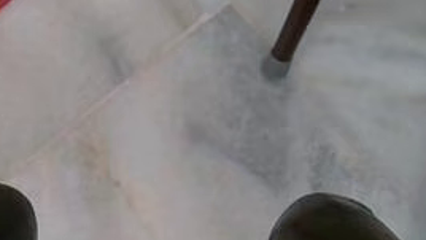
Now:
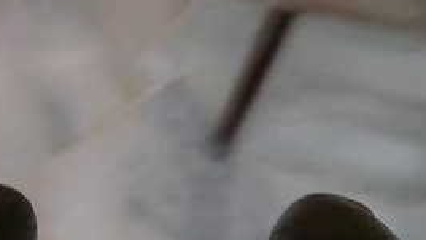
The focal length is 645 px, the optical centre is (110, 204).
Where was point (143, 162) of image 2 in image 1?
[201, 89]
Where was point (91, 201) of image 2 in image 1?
[151, 130]
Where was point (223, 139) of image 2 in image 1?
[282, 55]
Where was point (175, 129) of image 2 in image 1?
[230, 54]
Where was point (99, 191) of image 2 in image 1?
[158, 120]
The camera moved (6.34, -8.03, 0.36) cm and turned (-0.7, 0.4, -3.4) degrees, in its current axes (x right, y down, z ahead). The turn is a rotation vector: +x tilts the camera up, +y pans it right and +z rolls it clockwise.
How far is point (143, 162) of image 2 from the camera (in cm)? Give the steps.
In image 1: (201, 89)
Lens distortion: small
Without the rotation = (201, 89) rotated by (0.7, -0.4, 3.4) degrees = (204, 86)
Parallax in y = 86 - 162 = -76 px
Pixels from centre = 86 - 204 = -118 px
Depth = (focal length · move down - pixels from centre · move ahead) / parallax = (645 · (-8.03) - (-118) · 0.36) / (-76) = (-5179.35 - (-42.48)) / (-76) = -5136.87 / (-76) = 67.6 cm
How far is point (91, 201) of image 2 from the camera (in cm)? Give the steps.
In image 1: (151, 130)
Lens distortion: small
Without the rotation = (151, 130) rotated by (0.7, -0.4, 3.4) degrees = (151, 124)
Parallax in y = 124 - 201 = -77 px
Pixels from centre = 124 - 204 = -80 px
Depth = (focal length · move down - pixels from centre · move ahead) / parallax = (645 · (-8.03) - (-80) · 0.36) / (-77) = (-5179.35 - (-28.8)) / (-77) = -5150.55 / (-77) = 66.9 cm
